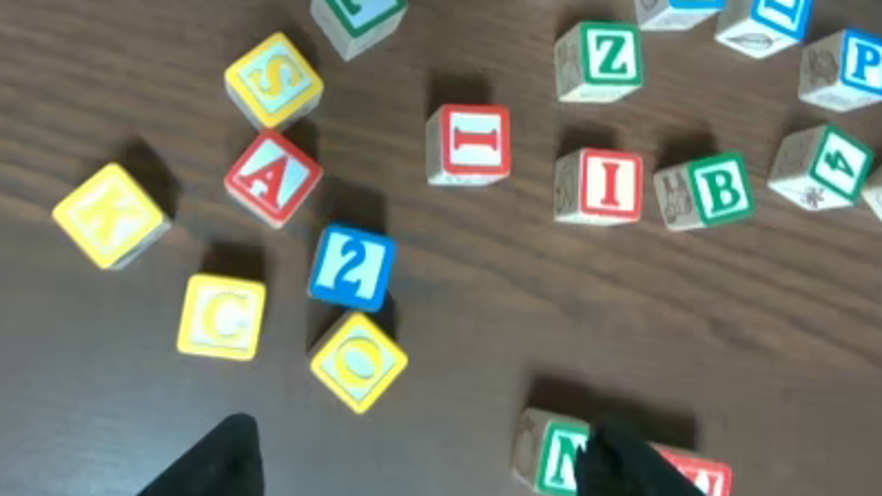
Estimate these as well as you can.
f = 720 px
[request] Sliding a ruler held flat across the picture from its top edge downward, which of the yellow cube at <357, 357> or the block at <111, 220> does the ruler reach first?
[reply] The block.
[request] If the camera were centred on the yellow cube at <357, 357> and should pan to centre the block at <111, 220>, which pan direction would be an error, left or right?
[reply] Right.
[request] If tape were laid horizontally from the left edge of the picture, which would it reach using less tape, the yellow cube at <357, 357> or the block at <111, 220>?
[reply] The block.
